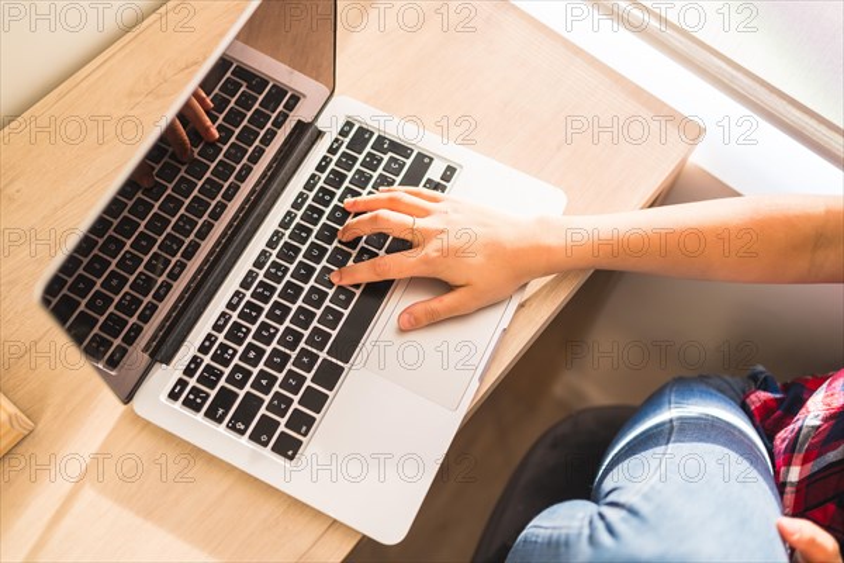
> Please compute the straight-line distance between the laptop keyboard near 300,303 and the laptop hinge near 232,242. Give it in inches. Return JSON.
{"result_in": 3.0}
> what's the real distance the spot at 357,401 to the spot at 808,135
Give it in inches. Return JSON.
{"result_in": 18.7}
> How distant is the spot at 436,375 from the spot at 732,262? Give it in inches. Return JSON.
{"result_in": 11.1}
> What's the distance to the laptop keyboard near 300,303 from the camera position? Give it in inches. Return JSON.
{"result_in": 38.1}
